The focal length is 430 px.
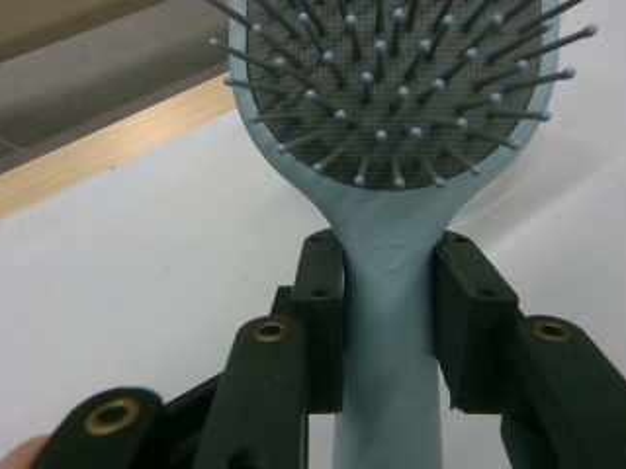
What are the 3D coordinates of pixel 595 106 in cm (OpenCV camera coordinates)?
(21.2, -9.7, 30.0)

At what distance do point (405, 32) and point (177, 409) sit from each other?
77 millimetres

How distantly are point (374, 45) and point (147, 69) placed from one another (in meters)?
2.113

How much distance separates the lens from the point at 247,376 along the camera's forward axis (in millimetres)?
61

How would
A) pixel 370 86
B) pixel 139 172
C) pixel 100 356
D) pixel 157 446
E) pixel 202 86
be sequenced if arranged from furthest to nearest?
pixel 202 86, pixel 139 172, pixel 100 356, pixel 370 86, pixel 157 446

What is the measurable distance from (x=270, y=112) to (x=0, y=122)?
2.193 meters

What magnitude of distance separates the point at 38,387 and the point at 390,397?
222 mm

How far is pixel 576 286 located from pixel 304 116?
20.0 cm

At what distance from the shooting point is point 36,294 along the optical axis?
10.87 inches

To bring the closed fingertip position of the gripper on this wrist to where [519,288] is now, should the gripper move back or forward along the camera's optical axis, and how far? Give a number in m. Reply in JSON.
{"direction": "forward", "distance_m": 0.109}

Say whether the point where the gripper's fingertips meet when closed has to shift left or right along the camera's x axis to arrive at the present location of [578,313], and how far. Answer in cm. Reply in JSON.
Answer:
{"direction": "right", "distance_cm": 11.7}

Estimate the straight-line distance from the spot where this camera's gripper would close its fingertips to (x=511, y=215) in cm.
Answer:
17.4

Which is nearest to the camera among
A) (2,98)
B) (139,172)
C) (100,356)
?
(100,356)

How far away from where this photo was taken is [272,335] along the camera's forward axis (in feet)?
0.241

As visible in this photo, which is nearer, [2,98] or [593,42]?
[593,42]

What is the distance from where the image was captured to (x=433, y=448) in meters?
0.089

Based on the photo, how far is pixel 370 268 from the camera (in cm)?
9.0

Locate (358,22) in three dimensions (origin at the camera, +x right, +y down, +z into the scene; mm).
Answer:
(9, -41, 81)

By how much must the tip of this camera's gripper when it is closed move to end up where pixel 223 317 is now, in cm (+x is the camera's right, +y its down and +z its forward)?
(-6.9, 3.9, 13.0)

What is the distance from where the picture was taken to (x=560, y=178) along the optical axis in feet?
0.864

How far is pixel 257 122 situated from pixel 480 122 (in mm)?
44

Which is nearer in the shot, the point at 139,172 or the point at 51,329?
the point at 51,329

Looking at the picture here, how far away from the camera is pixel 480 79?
0.078 m

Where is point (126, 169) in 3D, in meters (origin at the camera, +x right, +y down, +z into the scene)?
(-0.144, -0.051, 0.343)

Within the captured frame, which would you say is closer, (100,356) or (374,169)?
(374,169)

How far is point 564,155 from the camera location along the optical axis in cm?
27.5

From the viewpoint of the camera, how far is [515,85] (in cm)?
7.7
